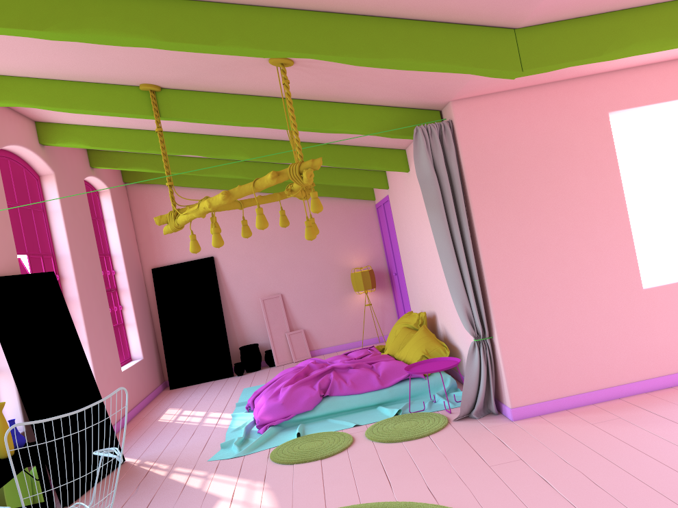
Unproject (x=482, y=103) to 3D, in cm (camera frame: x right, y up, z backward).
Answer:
(129, 136, -549)

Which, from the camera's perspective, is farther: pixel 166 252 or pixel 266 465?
pixel 166 252

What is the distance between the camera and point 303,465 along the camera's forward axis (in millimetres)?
5365

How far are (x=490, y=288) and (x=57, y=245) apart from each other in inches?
218

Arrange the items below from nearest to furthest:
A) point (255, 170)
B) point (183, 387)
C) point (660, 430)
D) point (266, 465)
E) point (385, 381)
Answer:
point (660, 430)
point (266, 465)
point (385, 381)
point (255, 170)
point (183, 387)

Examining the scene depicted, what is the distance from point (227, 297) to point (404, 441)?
254 inches

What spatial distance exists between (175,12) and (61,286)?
5264 millimetres

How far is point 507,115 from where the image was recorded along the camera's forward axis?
5.50 meters

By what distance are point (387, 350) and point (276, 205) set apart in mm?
4533

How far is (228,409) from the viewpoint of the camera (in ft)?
27.1

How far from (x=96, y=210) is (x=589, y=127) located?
765 centimetres

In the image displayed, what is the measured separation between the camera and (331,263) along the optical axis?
11412mm

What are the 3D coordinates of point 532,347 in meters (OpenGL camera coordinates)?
(1.74, -0.84, -5.48)

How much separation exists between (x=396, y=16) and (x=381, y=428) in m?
3.86

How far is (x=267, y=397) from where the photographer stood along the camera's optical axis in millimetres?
7239

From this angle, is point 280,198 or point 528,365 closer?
point 528,365

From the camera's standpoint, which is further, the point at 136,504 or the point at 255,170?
the point at 255,170

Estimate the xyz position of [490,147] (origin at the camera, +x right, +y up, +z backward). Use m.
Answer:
(1.37, 0.96, -5.49)

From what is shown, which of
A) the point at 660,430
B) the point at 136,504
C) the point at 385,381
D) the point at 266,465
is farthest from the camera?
the point at 385,381

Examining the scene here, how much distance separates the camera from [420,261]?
8.28 meters

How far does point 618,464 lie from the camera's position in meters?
4.14

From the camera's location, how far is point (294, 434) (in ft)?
21.0

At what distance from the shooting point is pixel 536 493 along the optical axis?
3.93m
